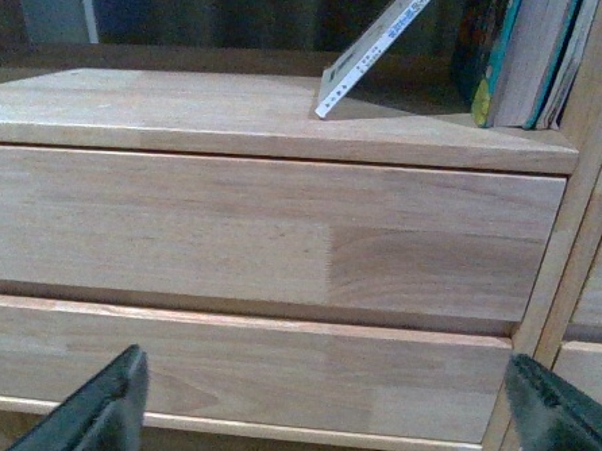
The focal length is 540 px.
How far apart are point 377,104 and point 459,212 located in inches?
4.91

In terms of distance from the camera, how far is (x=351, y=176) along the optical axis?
0.40 meters

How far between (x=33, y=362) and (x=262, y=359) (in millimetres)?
237

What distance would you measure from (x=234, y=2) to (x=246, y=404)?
1.756ft

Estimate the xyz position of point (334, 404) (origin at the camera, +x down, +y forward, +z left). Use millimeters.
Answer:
(175, 520, -32)

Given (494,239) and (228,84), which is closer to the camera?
(494,239)

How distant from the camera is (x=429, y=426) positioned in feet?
1.73

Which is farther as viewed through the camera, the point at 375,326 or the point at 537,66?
the point at 375,326

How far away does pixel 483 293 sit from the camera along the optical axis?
0.45 metres

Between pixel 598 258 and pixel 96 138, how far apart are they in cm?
39.5

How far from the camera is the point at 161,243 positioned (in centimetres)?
44.4

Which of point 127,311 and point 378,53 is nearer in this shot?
point 378,53

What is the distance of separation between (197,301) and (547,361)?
0.32 metres

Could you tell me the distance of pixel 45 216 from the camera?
44.0 centimetres

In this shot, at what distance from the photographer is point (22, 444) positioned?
0.225 ft

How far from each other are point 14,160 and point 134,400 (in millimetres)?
393

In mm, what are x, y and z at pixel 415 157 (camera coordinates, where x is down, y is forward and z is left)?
(-48, 395, -82)

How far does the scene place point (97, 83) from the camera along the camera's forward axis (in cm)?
51.3

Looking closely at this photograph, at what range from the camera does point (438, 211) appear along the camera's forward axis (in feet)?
1.35

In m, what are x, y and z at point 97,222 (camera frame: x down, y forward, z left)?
(-0.003, 0.438, 0.168)

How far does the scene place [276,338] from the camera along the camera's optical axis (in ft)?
1.58
